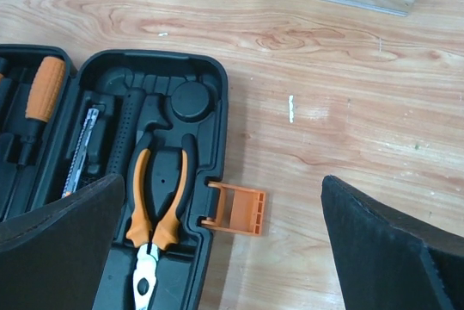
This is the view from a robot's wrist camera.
### If this image were projected onto a see-through screen, is the fat orange handle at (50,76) on the right or left for viewers behind the screen?
Right

### Hand placement for shoving the fat orange handle away from the gripper: left or right side of it, from the camera's view?
Right

